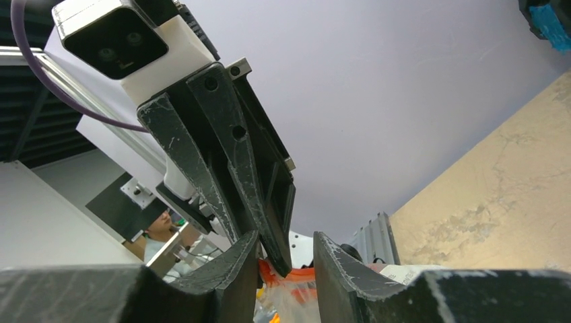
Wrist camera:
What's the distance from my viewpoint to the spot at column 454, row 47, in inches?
approx. 22.8 inches
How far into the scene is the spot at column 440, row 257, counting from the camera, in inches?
approx. 18.3 inches
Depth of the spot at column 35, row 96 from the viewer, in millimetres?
approx. 2620 millimetres
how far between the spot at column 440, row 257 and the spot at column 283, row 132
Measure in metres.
approx. 0.421 metres
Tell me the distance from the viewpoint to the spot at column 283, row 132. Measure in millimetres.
approx. 709 millimetres
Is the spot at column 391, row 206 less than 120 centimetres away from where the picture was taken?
yes
